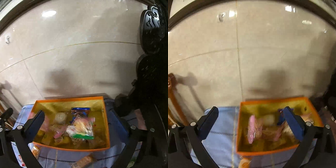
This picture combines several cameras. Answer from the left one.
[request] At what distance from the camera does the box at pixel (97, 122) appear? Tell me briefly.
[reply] Its depth is about 13.4 inches.
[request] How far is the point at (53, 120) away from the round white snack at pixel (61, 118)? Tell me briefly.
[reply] Around 1.9 inches, point to point.
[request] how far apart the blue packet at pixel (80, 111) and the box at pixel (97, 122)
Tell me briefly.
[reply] About 4.1 inches.
